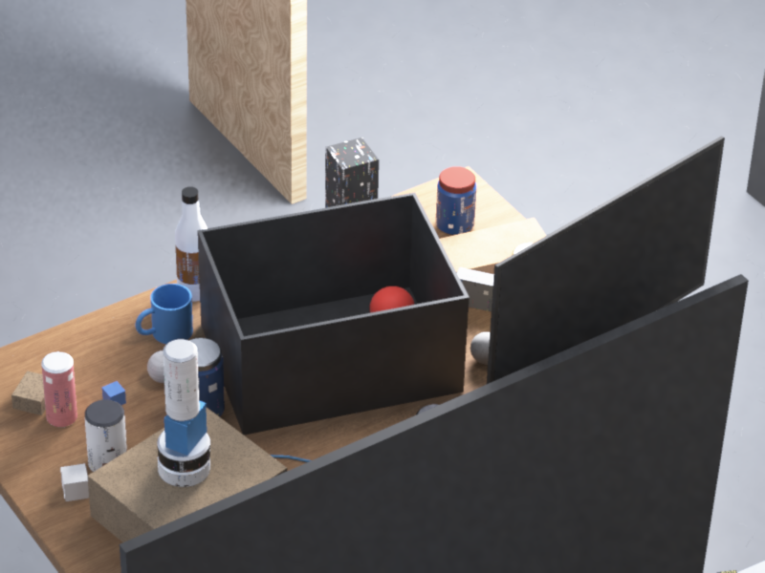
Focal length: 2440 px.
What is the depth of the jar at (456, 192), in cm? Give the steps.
Actual span ~ 12.9 cm
Edge pixels: (454, 234), (458, 166)
Span in pixels = sqrt((458 - 454)**2 + (234 - 166)**2) = 68 px
Depth = focal length * actual span / span in pixels = 2440 * 12.9 / 68 = 462.9 cm
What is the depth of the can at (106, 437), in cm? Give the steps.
Actual span ~ 10.3 cm
Edge pixels: (103, 400), (108, 461)
Span in pixels = sqrt((108 - 103)**2 + (461 - 400)**2) = 61 px
Depth = focal length * actual span / span in pixels = 2440 * 10.3 / 61 = 412.0 cm
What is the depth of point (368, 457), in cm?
379.3
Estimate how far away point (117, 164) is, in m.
5.89
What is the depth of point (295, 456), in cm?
413.9
